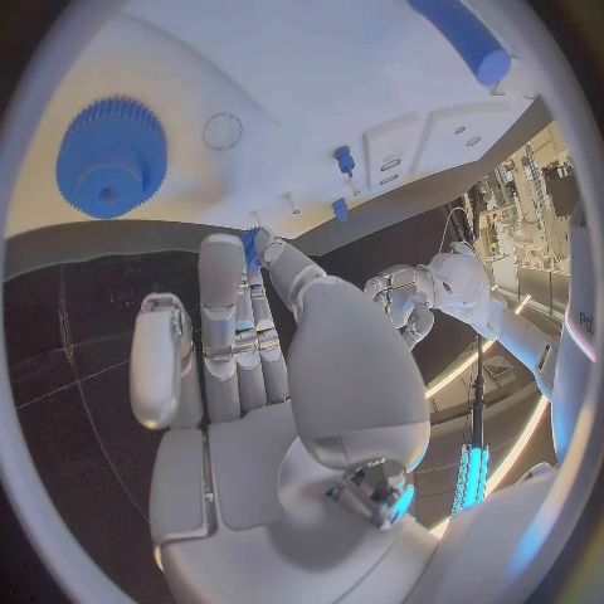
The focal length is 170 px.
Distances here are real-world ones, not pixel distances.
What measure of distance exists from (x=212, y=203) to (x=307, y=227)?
202mm

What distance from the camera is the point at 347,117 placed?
0.091 meters

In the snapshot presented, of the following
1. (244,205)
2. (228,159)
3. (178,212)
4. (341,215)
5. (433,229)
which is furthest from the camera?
(433,229)

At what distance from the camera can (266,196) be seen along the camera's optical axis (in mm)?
161

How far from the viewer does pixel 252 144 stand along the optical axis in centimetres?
9.1

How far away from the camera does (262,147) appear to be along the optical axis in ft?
0.321

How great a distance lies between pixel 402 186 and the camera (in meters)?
0.240

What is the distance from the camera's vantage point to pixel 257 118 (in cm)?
7.4

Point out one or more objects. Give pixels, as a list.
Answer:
- blue gear (111,156)

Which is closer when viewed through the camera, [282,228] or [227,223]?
[227,223]

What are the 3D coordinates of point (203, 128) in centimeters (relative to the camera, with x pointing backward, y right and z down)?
(-6.5, -5.0, -7.4)

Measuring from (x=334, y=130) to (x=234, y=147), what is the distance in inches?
2.87

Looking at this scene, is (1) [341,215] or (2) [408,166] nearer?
(2) [408,166]

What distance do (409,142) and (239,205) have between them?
180 mm

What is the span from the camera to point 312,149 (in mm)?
116

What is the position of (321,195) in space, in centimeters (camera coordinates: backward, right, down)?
(-20.2, 3.3, -10.9)

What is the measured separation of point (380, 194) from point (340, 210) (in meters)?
0.099

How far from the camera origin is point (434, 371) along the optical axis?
3.532 ft
